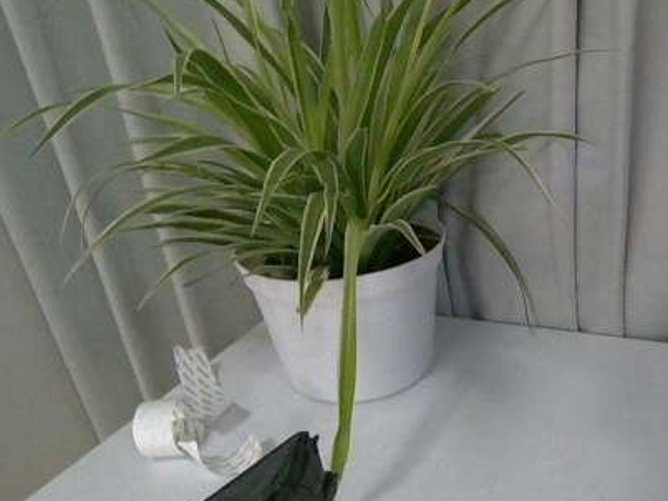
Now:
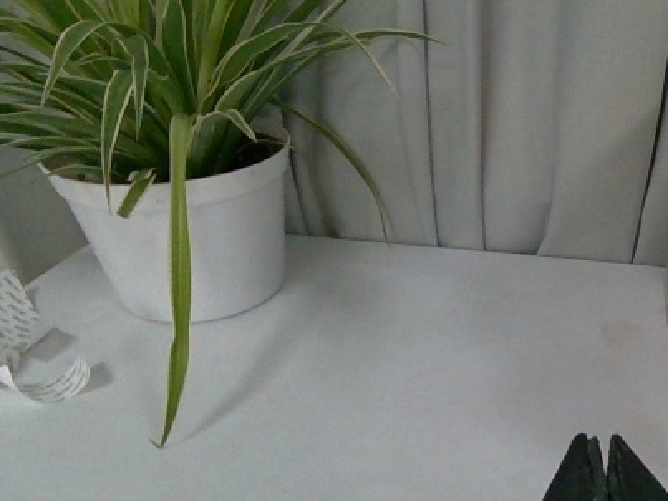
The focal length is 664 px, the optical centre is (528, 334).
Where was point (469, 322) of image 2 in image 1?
[610, 414]
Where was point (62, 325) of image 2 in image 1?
[239, 400]
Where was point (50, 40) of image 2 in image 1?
[256, 160]
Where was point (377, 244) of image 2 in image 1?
[519, 328]
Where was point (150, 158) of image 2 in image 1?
[324, 255]
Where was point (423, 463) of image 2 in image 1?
out of view
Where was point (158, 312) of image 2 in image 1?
[320, 392]
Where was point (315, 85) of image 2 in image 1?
[470, 181]
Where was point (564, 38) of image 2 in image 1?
out of view
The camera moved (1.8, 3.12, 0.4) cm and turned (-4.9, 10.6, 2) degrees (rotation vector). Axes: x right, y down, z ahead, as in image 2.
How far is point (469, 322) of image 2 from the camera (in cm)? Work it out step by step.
Match in image 1: (610, 414)
Lens distortion: small
Corrected for the turn = (610, 414) rotated by (4.9, -10.6, -2) degrees = (488, 356)
Parallax in y = 356 - 322 = 34 px
Pixels from centre = 356 - 334 = 22 px
Depth = (focal length * move down - pixels from centre * move ahead) / parallax = (664 * 3.12 - 22 * 0.4) / 34 = (2071.68 - 8.8) / 34 = 2062.88 / 34 = 60.7 cm
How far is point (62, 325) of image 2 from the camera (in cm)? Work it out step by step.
Match in image 1: (239, 400)
Lens distortion: small
Corrected for the turn = (239, 400) rotated by (4.9, -10.6, -2) degrees = (82, 360)
Parallax in y = 360 - 325 = 35 px
Pixels from centre = 360 - 334 = 26 px
Depth = (focal length * move down - pixels from centre * move ahead) / parallax = (664 * 3.12 - 26 * 0.4) / 35 = (2071.68 - 10.4) / 35 = 2061.28 / 35 = 58.9 cm
